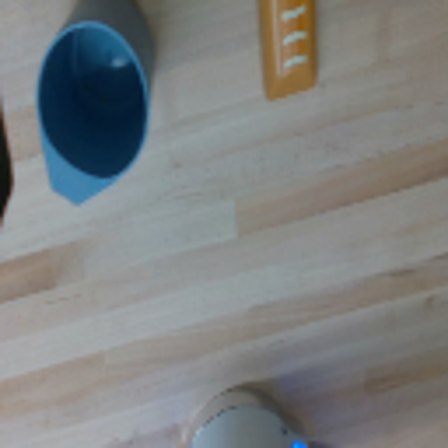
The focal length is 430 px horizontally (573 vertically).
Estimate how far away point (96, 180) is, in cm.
32.1
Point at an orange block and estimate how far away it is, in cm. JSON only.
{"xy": [292, 43], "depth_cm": 38.0}
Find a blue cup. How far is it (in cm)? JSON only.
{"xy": [92, 106], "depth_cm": 40.3}
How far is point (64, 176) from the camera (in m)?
0.330
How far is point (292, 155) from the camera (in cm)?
44.2
